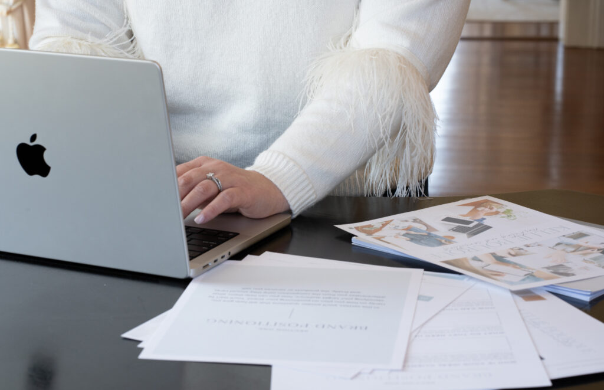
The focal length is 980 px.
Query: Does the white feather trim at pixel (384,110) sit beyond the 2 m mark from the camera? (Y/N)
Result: N
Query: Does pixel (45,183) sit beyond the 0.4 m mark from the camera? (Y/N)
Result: Y
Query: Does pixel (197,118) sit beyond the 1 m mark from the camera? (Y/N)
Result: Y
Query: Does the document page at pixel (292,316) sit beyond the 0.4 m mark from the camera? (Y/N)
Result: Y
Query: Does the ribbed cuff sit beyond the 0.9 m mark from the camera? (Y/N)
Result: Y
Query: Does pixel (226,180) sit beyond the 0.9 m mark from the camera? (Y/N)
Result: Y
